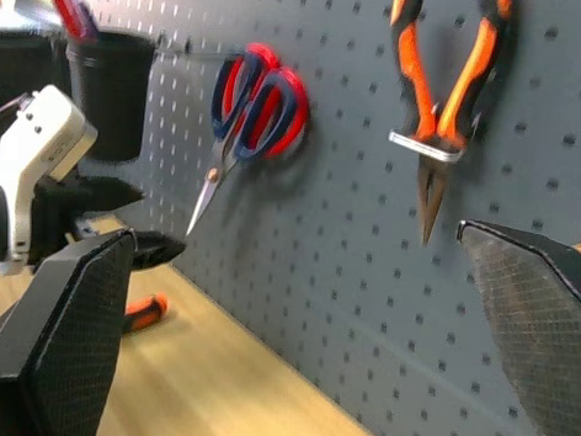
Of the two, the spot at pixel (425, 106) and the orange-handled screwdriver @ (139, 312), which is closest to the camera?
the spot at pixel (425, 106)
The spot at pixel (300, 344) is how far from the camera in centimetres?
44.2 centimeters
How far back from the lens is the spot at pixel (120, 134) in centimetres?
45.3 centimeters
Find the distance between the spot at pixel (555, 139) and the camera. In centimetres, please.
26.0 centimeters
